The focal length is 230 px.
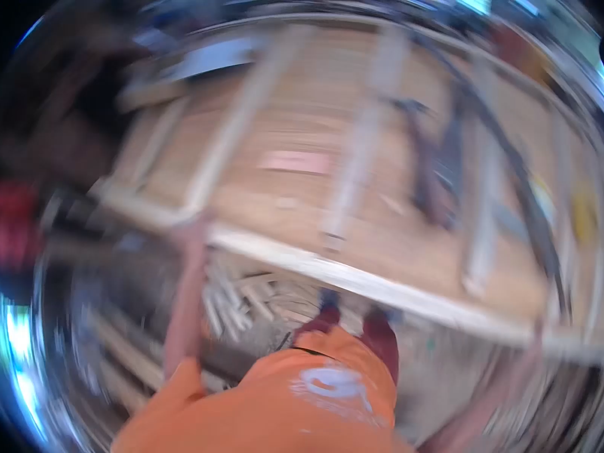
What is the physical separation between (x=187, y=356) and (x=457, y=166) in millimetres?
648

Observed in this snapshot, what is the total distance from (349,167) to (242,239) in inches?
9.70

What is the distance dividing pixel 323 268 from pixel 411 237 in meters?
0.174

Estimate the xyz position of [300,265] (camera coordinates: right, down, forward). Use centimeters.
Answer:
(-0.2, 6.9, 40.2)

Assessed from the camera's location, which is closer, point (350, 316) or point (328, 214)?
point (328, 214)

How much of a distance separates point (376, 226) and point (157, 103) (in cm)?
74.8

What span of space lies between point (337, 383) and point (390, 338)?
62.6 centimetres

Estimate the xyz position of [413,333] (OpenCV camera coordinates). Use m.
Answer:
(0.699, 0.674, 1.233)

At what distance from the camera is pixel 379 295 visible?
0.361m

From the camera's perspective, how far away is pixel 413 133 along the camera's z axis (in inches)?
17.16

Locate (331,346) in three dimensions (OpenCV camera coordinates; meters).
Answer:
(0.062, 0.260, 0.455)

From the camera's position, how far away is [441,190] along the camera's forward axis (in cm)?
40.3

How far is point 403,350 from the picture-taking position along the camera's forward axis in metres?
1.261

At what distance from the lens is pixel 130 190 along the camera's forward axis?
1.836 feet

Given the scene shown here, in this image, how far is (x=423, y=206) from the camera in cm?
40.3

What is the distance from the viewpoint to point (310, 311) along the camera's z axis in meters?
1.429

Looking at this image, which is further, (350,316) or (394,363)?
(350,316)

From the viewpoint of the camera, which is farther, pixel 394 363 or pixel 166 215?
pixel 394 363

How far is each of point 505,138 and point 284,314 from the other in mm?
1496

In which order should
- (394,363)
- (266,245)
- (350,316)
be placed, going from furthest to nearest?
1. (350,316)
2. (394,363)
3. (266,245)

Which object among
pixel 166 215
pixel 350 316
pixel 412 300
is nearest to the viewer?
pixel 412 300

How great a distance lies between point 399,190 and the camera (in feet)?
1.364

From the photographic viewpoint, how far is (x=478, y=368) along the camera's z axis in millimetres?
1095
